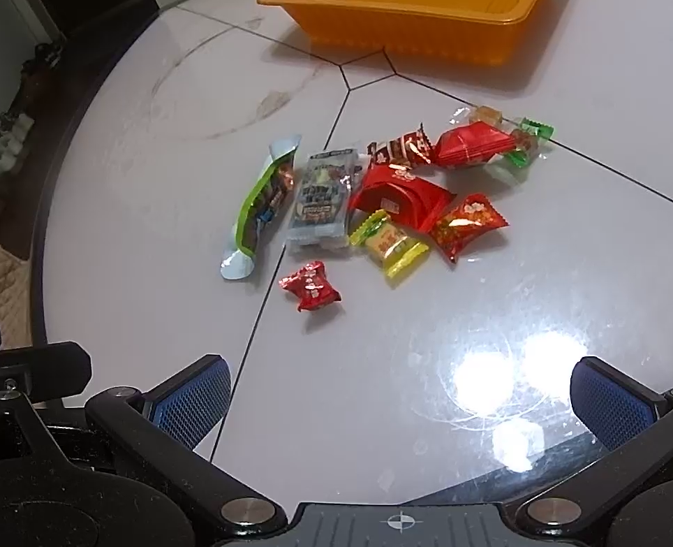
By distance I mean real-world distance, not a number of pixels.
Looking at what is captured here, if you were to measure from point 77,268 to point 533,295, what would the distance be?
384 mm

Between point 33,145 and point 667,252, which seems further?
point 33,145

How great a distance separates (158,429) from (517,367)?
0.784 feet

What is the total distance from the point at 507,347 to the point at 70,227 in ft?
1.382

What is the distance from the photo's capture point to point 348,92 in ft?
1.479

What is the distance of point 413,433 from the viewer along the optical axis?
28.0 centimetres

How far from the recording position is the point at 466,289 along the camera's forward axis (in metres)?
0.316

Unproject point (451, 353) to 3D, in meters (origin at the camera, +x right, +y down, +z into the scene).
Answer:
(0.066, 0.047, 0.297)

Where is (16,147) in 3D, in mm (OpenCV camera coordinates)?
(-1546, -558, 2094)

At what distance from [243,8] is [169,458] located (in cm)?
66.2

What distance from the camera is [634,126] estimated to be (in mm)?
338

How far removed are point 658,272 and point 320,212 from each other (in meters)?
0.225

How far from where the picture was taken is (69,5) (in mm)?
2623

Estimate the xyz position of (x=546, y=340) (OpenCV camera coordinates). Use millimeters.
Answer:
(120, 40, 282)

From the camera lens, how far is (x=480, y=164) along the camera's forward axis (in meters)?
0.332

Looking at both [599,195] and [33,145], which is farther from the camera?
[33,145]

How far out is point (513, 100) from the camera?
38.7cm

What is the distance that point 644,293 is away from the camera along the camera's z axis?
0.275m

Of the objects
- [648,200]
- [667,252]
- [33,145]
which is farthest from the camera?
[33,145]

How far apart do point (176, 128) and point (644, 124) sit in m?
0.435

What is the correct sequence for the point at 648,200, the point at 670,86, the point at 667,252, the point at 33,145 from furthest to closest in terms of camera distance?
the point at 33,145, the point at 670,86, the point at 648,200, the point at 667,252

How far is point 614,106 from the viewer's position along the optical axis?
1.158 feet

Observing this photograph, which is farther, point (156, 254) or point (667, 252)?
point (156, 254)
